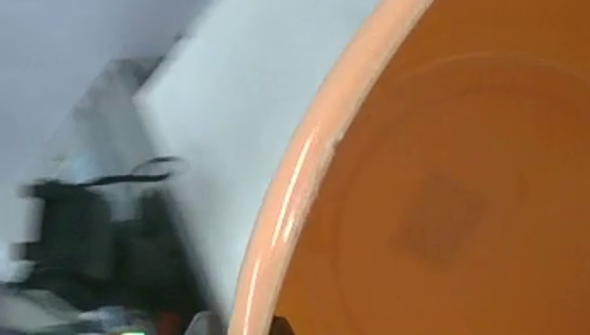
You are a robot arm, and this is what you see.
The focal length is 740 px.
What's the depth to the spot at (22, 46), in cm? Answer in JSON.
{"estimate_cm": 76.6}

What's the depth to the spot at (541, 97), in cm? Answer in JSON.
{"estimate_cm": 18.7}

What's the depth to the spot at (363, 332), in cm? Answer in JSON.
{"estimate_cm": 17.6}

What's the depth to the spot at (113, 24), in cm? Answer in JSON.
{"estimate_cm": 79.3}

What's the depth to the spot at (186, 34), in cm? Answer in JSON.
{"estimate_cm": 83.2}

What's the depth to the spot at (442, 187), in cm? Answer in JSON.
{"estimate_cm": 18.4}

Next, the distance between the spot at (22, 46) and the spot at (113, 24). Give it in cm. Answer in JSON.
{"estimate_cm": 9.7}

